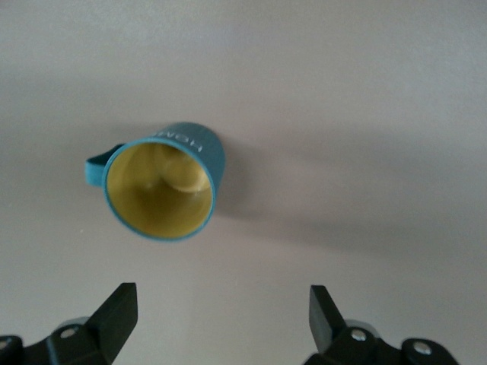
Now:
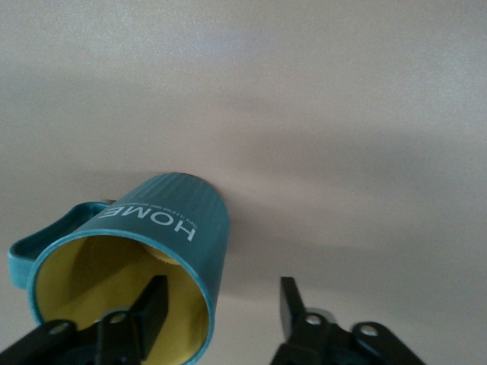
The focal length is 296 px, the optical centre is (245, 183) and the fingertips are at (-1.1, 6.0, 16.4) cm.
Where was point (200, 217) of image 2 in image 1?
[205, 143]
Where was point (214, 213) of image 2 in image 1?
[214, 145]
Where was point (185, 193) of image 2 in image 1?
[194, 131]
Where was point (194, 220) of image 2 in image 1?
[201, 143]
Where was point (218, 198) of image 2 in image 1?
[216, 138]
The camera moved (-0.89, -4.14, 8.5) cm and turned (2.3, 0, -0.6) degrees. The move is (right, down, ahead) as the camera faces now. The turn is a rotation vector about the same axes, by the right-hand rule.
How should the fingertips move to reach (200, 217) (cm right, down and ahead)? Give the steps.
Match in image 1: (205, 143)
Lens distortion: small
Corrected for the turn = (205, 143) rotated by (-2.3, 0, 0.6) degrees = (206, 155)
Disparity in y = 155 - 217 = -62 px
Pixels from centre = 155 - 183 = -28 px
Depth = (focal length · move down - pixels from centre · move ahead) / disparity = (296 · (-4.14) - (-28) · 8.5) / (-62) = (-1225.44 - (-238)) / (-62) = -987.44 / (-62) = 15.9 cm
Right of the camera = (x - centre x) · depth / focal length = (200 - 245) · 15.9 / 296 = -2.4 cm
Down from the camera = (y - centre y) · depth / focal length = (217 - 183) · 15.9 / 296 = 1.8 cm
Offset = (right, down, depth) - fingertips = (-2.4, 1.8, 15.9) - (-1.1, 6.0, 16.4) = (-1.3, -4.2, -0.5) cm
Between the fingers? no
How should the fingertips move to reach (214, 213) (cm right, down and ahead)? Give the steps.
Match in image 1: (214, 145)
Lens distortion: small
Corrected for the turn = (214, 145) rotated by (-2.3, 0, 0.6) degrees = (214, 157)
Disparity in y = 157 - 213 = -56 px
Pixels from centre = 157 - 183 = -26 px
Depth = (focal length · move down - pixels from centre · move ahead) / disparity = (296 · (-4.14) - (-26) · 8.5) / (-56) = (-1225.44 - (-221)) / (-56) = -1004.44 / (-56) = 17.9 cm
Right of the camera = (x - centre x) · depth / focal length = (214 - 245) · 17.9 / 296 = -1.9 cm
Down from the camera = (y - centre y) · depth / focal length = (213 - 183) · 17.9 / 296 = 1.8 cm
Offset = (right, down, depth) - fingertips = (-1.9, 1.8, 17.9) - (-1.1, 6.0, 16.4) = (-0.8, -4.2, 1.5) cm
Between the fingers? no
